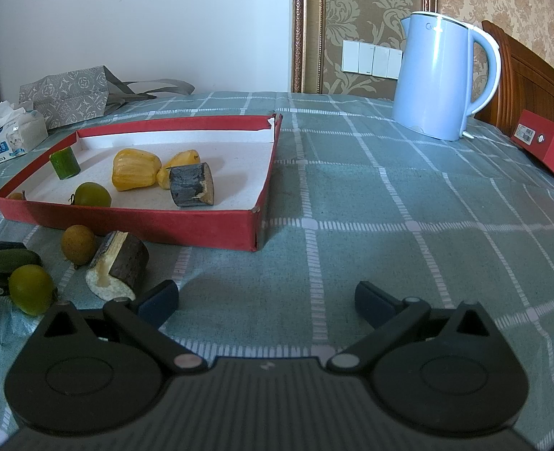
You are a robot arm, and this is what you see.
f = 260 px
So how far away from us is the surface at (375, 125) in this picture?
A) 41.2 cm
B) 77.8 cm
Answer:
A
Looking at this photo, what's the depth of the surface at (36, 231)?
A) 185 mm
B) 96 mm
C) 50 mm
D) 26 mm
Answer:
A
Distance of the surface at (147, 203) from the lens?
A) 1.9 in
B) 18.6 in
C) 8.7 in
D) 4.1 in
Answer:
C
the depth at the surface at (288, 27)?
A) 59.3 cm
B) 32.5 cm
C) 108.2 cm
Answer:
A
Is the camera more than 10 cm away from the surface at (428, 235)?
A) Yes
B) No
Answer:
A
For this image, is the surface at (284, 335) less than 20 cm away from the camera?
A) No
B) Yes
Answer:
B
